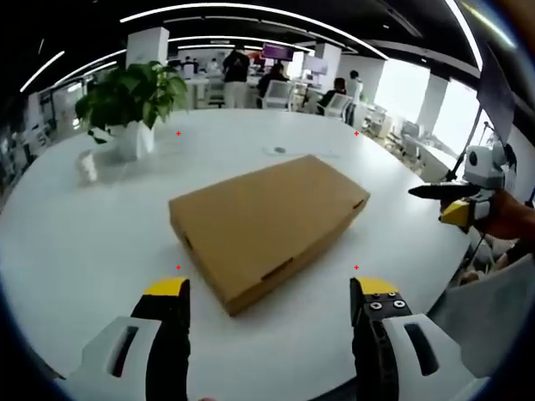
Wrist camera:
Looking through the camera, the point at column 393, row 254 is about 307 mm away.
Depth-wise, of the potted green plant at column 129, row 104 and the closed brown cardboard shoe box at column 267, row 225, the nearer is the closed brown cardboard shoe box.
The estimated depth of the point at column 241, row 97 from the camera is 2564 mm.
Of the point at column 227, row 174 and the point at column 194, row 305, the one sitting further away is the point at column 227, row 174.
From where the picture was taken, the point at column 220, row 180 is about 419 mm away.
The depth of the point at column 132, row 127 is 372 mm.
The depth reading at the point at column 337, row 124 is 1037 mm.
